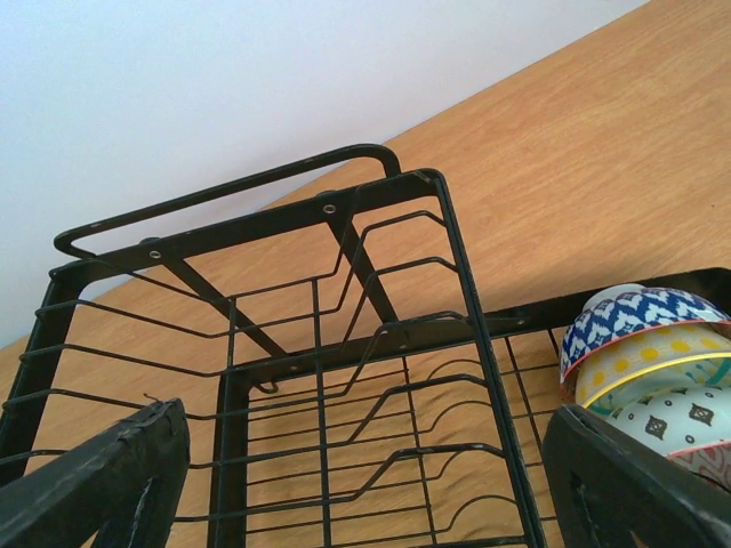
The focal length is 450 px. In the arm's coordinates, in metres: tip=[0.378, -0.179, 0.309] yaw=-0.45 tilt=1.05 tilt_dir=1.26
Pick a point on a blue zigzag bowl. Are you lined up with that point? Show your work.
Blue zigzag bowl: pixel (645, 308)
Spot straight below the gripper: (457, 525)
Gap right in the image ≈ 0.133 m
Gap up in the image ≈ 0.107 m
Image right, in the arm's axes = (cos(yaw), sin(yaw)) = (cos(-0.45), sin(-0.45)) = (0.900, -0.435)
Image up, in the arm's axes = (-sin(yaw), cos(yaw)) = (0.435, 0.900)
Move = gap right * image right + gap up * image up = 0.133 * (0.900, -0.435) + 0.107 * (0.435, 0.900) = (0.166, 0.038) m
Target = tip + move = (0.378, -0.179) + (0.166, 0.038) = (0.544, -0.141) m
Distance to move = sqrt(0.166^2 + 0.038^2) = 0.170 m
Lined up (within 0.02 m)? 0.170 >= 0.02, so no
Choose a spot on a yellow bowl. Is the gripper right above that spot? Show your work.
Yellow bowl: pixel (651, 351)
Spot straight below the gripper: (457, 525)
Gap right in the image ≈ 0.127 m
Gap up in the image ≈ 0.080 m
Image right, in the arm's axes = (cos(yaw), sin(yaw)) = (cos(-0.45), sin(-0.45)) = (0.900, -0.435)
Image up, in the arm's axes = (-sin(yaw), cos(yaw)) = (0.435, 0.900)
Move = gap right * image right + gap up * image up = 0.127 * (0.900, -0.435) + 0.080 * (0.435, 0.900) = (0.149, 0.017) m
Target = tip + move = (0.378, -0.179) + (0.149, 0.017) = (0.527, -0.162) m
Distance to move = sqrt(0.149^2 + 0.017^2) = 0.150 m
Lined up (within 0.02 m)? 0.150 >= 0.02, so no
